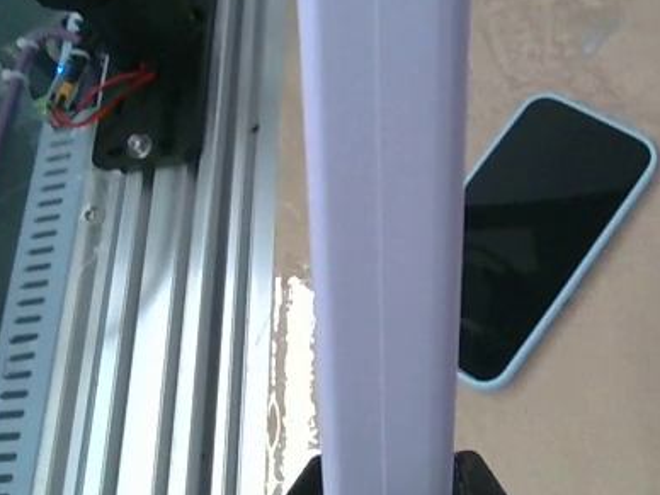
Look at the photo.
In camera coordinates, the spot at pixel (575, 313) has a depth of 30.5 cm.
Relative to the camera, the spot at pixel (150, 184) sits at a depth of 42.2 cm.
The estimated depth of the spot at pixel (380, 358) from the camera is 5.2 cm.
For the spot at pixel (227, 79) versus the spot at pixel (63, 415), closer to the camera is the spot at pixel (63, 415).
By my estimate, the spot at pixel (286, 441) is 32.7 cm from the camera.
Measured from the camera, the spot at pixel (613, 310) is 30.0 cm away.
